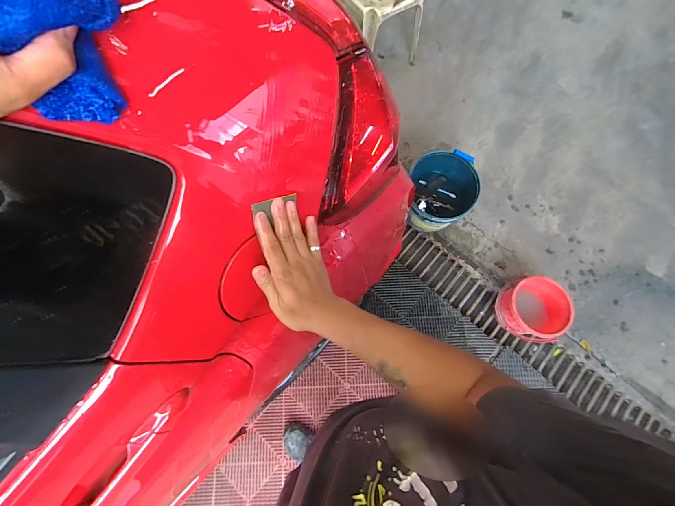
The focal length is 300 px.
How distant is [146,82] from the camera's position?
275 millimetres

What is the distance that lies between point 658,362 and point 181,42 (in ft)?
7.16

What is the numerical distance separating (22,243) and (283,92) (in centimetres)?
30.0

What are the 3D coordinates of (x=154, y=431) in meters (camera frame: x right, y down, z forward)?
(-0.257, 0.249, 0.426)

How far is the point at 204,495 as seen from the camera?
1.28 m

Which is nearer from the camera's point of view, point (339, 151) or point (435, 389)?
point (435, 389)

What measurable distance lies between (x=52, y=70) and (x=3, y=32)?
27mm

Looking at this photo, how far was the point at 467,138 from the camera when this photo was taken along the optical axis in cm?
166.7

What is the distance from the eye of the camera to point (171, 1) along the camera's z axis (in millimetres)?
268

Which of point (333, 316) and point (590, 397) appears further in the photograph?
point (590, 397)

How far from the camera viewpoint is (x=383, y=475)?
29.8 centimetres

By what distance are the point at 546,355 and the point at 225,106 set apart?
1.78m

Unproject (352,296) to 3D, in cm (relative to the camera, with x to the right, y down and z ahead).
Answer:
(3.5, 10.1, 71.5)

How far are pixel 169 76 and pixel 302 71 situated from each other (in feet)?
0.54

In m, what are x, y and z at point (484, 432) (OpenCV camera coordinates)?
(0.171, 0.209, 0.355)

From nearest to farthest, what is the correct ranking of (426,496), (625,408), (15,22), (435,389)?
1. (15,22)
2. (426,496)
3. (435,389)
4. (625,408)

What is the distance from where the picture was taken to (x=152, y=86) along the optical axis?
0.919 ft

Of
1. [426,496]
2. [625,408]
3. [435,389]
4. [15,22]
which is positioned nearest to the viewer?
[15,22]

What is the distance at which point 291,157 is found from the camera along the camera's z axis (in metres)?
0.41

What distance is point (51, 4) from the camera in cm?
17.7

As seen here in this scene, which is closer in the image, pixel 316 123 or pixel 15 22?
pixel 15 22

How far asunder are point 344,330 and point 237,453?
126.3 cm

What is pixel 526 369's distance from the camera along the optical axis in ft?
4.59
